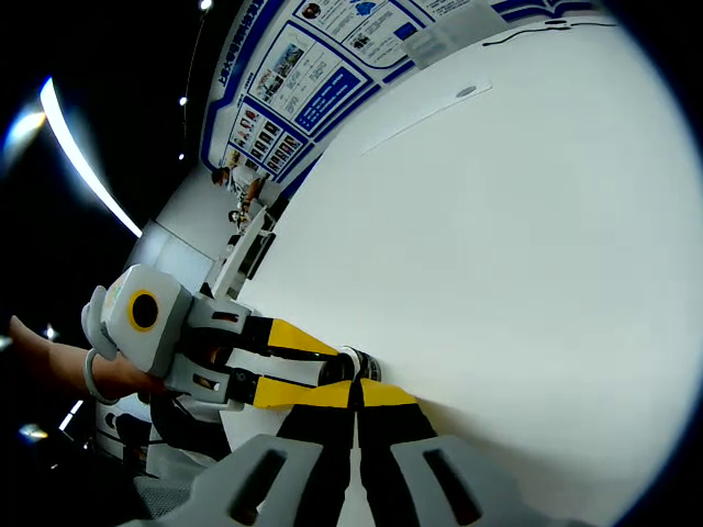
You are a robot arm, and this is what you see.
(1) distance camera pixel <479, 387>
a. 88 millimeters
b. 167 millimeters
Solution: a. 88 millimeters
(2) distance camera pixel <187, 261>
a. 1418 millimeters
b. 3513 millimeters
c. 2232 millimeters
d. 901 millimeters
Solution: b. 3513 millimeters
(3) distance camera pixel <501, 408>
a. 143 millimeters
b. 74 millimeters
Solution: b. 74 millimeters
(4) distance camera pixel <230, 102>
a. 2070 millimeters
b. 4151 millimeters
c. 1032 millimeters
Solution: a. 2070 millimeters
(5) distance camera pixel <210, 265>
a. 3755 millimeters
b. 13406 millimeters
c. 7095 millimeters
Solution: a. 3755 millimeters
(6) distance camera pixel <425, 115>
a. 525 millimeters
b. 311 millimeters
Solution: b. 311 millimeters
